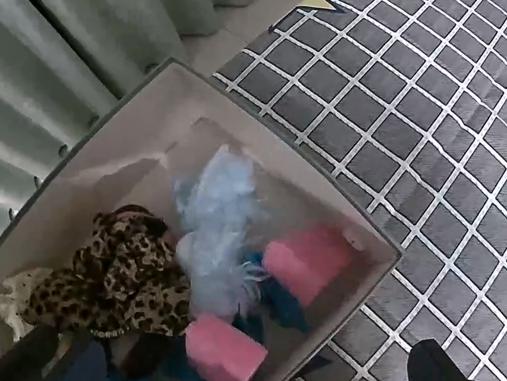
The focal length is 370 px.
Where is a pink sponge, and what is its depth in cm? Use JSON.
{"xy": [226, 359], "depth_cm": 20.0}
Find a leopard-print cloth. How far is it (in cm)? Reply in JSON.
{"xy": [124, 281], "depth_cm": 22.4}
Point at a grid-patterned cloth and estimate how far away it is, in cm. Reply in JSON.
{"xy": [451, 103], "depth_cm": 30.6}
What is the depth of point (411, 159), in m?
0.302
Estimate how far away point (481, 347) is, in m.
0.271
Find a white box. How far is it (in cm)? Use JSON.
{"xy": [163, 133], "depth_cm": 30.1}
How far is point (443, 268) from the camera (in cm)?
28.6
